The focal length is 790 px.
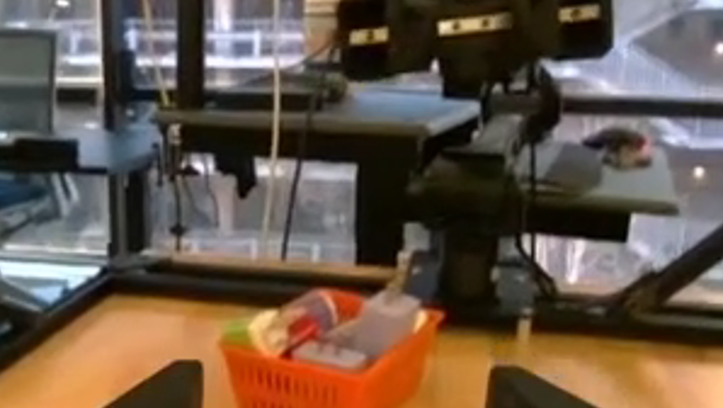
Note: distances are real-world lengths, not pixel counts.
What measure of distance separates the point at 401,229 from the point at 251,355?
680mm

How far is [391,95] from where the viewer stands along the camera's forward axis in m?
1.496

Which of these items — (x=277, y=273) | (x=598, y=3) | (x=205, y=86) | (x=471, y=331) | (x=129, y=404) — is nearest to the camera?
(x=129, y=404)

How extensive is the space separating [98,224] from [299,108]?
2435 millimetres

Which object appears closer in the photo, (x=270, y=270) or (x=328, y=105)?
(x=270, y=270)

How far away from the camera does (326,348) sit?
0.529 m

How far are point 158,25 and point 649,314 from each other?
309.0 cm

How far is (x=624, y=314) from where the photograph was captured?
2.475 ft

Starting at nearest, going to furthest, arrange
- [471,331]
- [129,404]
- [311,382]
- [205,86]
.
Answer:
[129,404]
[311,382]
[471,331]
[205,86]

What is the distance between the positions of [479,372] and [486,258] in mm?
137

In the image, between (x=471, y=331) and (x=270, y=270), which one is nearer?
(x=471, y=331)

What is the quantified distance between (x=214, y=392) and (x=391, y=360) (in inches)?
5.73

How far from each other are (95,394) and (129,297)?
23.8 cm

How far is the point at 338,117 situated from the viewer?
3.950 feet

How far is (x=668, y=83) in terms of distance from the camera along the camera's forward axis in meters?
3.447

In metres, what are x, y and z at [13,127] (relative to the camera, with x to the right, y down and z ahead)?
(-1.406, -0.311, 3.058)

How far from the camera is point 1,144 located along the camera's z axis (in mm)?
2075

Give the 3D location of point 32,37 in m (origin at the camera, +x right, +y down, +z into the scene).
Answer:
(-1.365, -0.691, 3.174)

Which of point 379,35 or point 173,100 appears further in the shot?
point 173,100

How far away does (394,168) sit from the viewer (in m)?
1.156

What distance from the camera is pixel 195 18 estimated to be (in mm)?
1283

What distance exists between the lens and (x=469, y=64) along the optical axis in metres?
0.577

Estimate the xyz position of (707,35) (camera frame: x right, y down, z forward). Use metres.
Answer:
(1.382, -0.674, 3.406)
